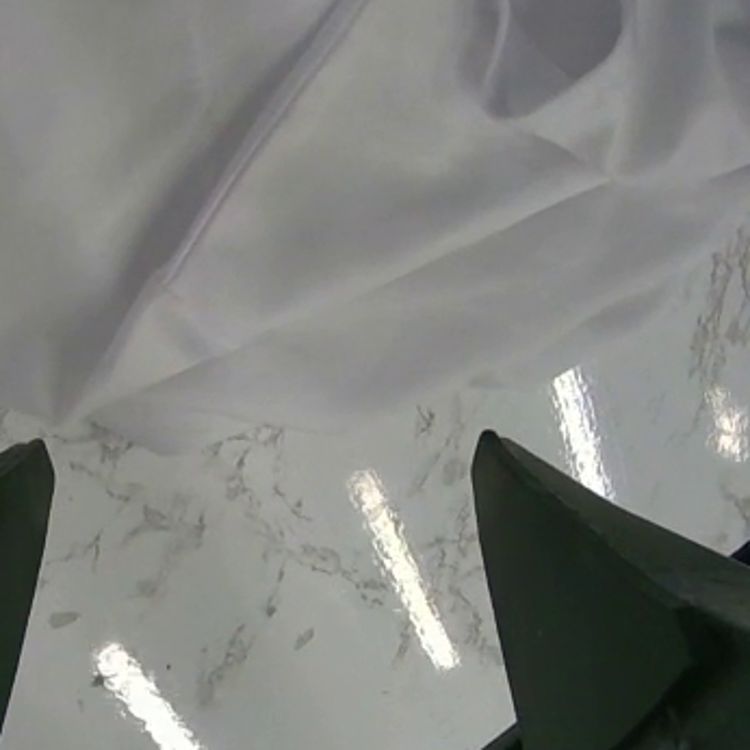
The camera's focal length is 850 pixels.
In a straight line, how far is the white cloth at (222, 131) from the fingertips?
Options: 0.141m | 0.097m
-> 0.141m
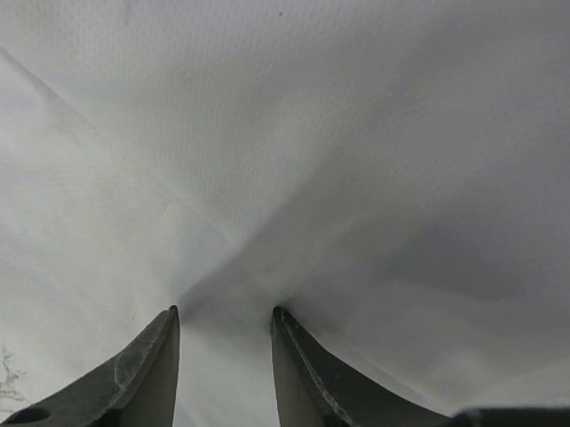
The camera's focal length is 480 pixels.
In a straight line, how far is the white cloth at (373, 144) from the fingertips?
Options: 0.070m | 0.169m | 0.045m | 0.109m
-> 0.070m
